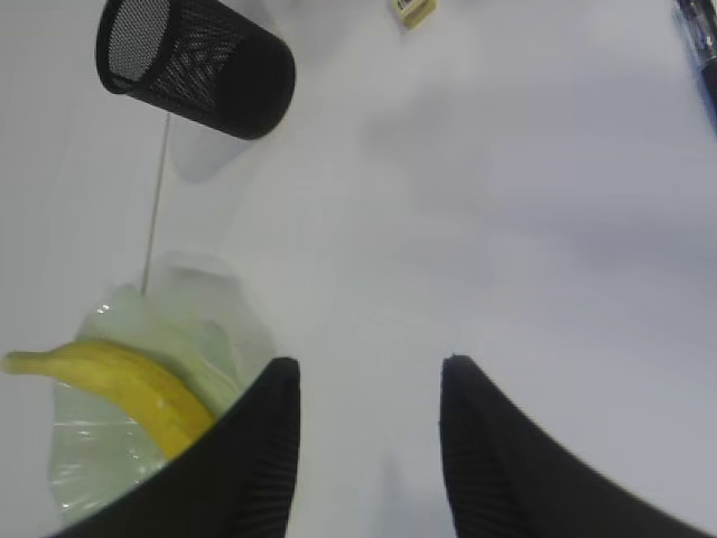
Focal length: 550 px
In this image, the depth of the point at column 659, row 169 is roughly 25.3cm.
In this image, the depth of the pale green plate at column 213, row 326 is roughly 41.6cm.
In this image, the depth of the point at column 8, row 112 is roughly 67.6cm.
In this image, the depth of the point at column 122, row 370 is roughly 40.7cm.
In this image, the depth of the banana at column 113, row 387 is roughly 40.6cm.
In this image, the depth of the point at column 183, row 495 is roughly 7.0cm.
